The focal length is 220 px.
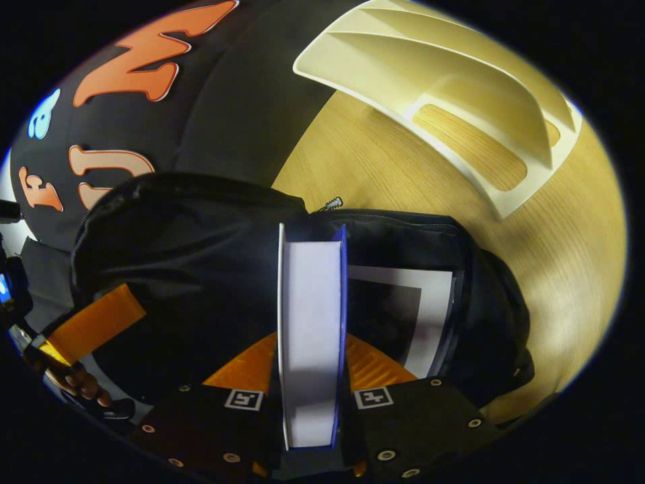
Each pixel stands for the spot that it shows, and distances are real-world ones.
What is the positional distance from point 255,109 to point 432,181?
41.7 centimetres

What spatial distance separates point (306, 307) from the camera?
0.367 feet

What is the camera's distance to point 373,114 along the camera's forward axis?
325 millimetres

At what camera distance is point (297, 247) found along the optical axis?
0.121m

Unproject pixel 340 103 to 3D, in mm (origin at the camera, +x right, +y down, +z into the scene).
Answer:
(51, -360, 400)

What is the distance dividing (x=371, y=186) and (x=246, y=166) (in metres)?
0.406

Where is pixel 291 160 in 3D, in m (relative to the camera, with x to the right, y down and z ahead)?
(-0.084, -0.262, 0.569)

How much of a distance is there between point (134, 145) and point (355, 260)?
599 millimetres

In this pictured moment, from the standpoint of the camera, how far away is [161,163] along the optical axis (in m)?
0.427

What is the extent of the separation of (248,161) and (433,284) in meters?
0.572

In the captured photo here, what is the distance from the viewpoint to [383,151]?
0.307m

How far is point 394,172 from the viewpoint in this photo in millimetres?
287

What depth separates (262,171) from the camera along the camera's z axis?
1.974 ft

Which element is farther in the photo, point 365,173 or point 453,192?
point 365,173

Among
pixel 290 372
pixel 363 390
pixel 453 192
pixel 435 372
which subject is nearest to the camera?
pixel 363 390

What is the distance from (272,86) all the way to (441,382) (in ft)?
1.819

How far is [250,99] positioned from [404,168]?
1.223 ft

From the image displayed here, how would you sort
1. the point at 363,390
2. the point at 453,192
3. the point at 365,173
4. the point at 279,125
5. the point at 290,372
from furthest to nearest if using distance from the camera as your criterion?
the point at 279,125
the point at 365,173
the point at 453,192
the point at 290,372
the point at 363,390

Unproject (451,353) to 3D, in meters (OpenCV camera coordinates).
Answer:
(0.117, 0.109, 0.140)

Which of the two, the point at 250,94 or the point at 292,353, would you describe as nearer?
the point at 292,353

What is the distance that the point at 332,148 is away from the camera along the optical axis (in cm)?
42.1

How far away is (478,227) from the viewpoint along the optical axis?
18.5 cm

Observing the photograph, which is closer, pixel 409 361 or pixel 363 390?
pixel 363 390
